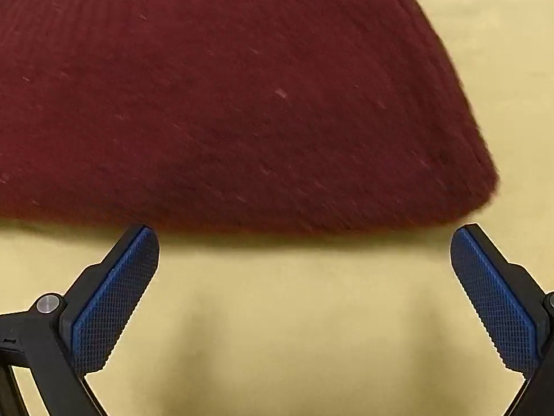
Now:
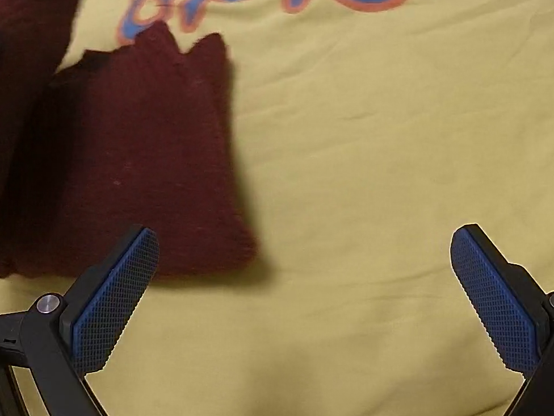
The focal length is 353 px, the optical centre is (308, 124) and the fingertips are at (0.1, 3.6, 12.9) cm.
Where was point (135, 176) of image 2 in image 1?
[310, 88]
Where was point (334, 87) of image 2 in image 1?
[513, 38]
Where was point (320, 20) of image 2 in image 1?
out of view
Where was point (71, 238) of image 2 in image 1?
[197, 171]
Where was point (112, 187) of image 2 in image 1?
[273, 98]
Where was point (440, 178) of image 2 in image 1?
out of view
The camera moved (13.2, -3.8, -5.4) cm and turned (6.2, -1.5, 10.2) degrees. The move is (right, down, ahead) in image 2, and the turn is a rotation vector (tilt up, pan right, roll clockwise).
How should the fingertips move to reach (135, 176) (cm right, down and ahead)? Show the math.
In image 1: (310, 88)
Lens distortion: too large to triangulate
Depth by eye ≈ 24.3 cm
Right of the camera ≈ -13.2 cm
Down from the camera ≈ 4.0 cm
Offset = (right, down, depth) − fingertips = (-13.2, 4.0, 24.3) − (0.1, 3.6, 12.9) = (-13.3, 0.4, 11.4) cm
Would the fingertips close on that exact spot? no
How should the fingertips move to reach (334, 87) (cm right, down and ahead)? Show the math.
In image 1: (513, 38)
Lens distortion: too large to triangulate
Depth by eye ≈ 29.3 cm
Right of the camera = (x − centre x) × depth / focal length = (334 − 308) × 29.3 / 353 = 2.2 cm
Down from the camera = (y − centre y) × depth / focal length = (87 − 124) × 29.3 / 353 = -3.1 cm
Offset = (right, down, depth) − fingertips = (2.2, -3.1, 29.3) − (0.1, 3.6, 12.9) = (2.1, -6.7, 16.4) cm
Would the fingertips close on that exact spot? no
